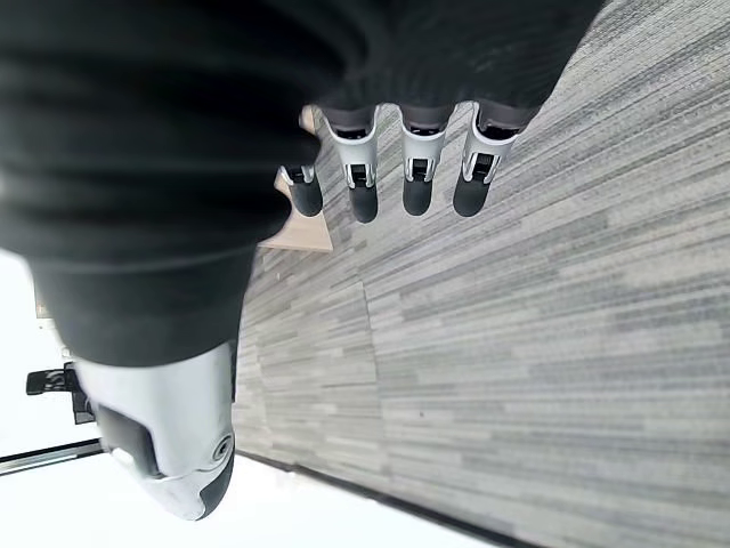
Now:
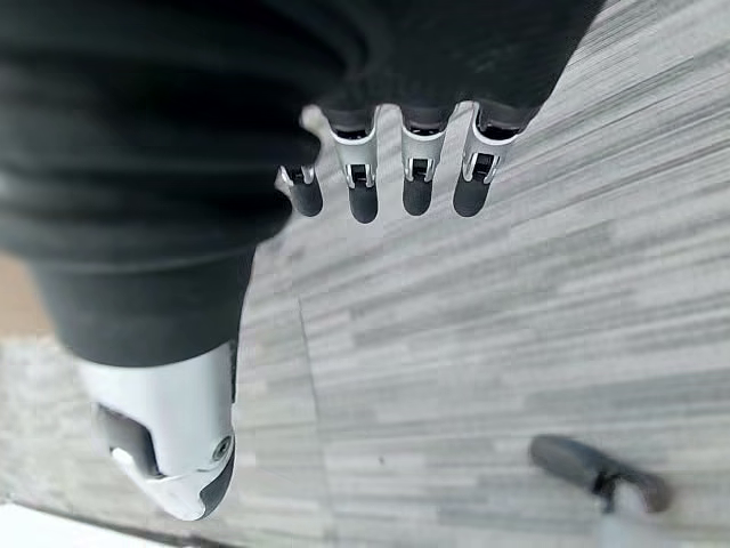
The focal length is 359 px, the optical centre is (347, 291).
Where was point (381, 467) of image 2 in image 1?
[421, 420]
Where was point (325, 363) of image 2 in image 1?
[382, 335]
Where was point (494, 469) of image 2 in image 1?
[505, 427]
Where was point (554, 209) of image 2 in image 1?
[560, 199]
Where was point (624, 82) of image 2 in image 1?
[624, 74]
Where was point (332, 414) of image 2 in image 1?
[386, 375]
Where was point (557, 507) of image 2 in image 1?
[554, 463]
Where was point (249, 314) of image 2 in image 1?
[330, 293]
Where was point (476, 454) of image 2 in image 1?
[491, 414]
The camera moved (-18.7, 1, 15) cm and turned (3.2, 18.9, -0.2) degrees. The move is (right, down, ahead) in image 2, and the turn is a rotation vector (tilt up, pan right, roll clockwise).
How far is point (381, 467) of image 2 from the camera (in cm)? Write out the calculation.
Same point in image 1: (421, 420)
Lens distortion: small
Without the rotation = (421, 420) rotated by (-3.2, -18.9, 0.2) degrees = (301, 442)
Disparity in x = 301 - 381 = -80 px
Pixels from centre = 301 - 347 = -46 px
Depth = (focal length · move right - pixels from centre · move ahead) / disparity = (359 · (-18.7) - (-46) · 15) / (-80) = (-6713.3 - (-690)) / (-80) = -6023.3 / (-80) = 75.3 cm
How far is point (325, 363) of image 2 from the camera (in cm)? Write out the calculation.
Same point in image 1: (382, 335)
Lens distortion: small
Without the rotation = (382, 335) rotated by (-3.2, -18.9, 0.2) degrees = (261, 357)
Disparity in x = 261 - 325 = -64 px
Pixels from centre = 261 - 347 = -86 px
Depth = (focal length · move right - pixels from centre · move ahead) / disparity = (359 · (-18.7) - (-86) · 15) / (-64) = (-6713.3 - (-1290)) / (-64) = -5423.3 / (-64) = 84.7 cm
